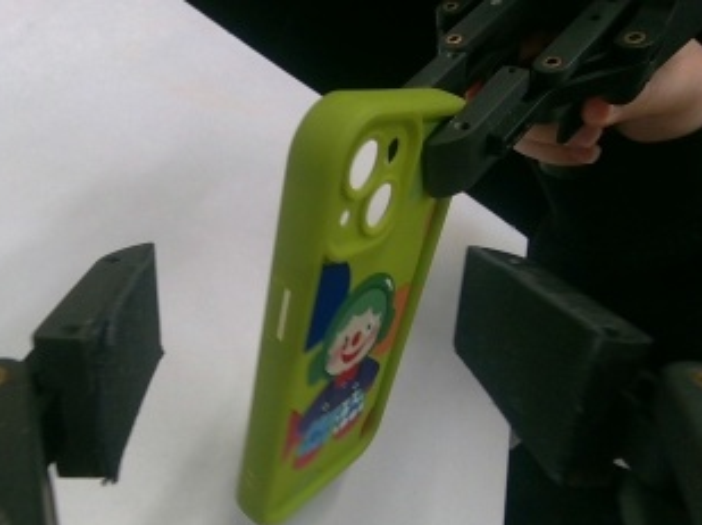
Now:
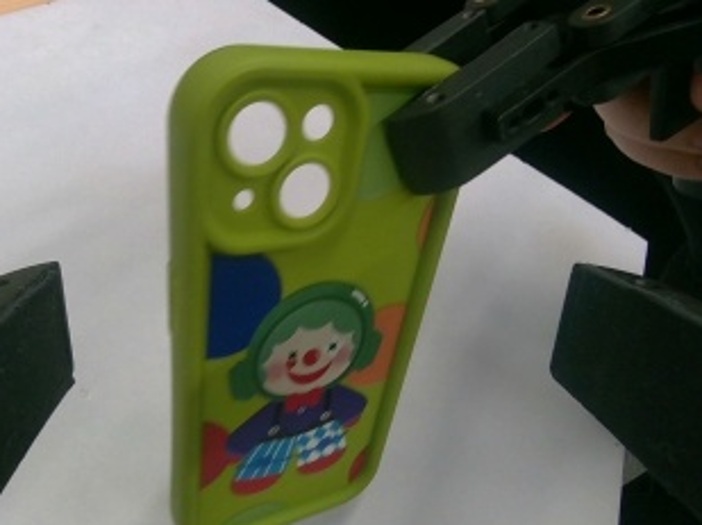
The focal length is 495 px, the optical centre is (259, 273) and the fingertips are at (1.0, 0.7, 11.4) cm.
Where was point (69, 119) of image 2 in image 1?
[13, 117]
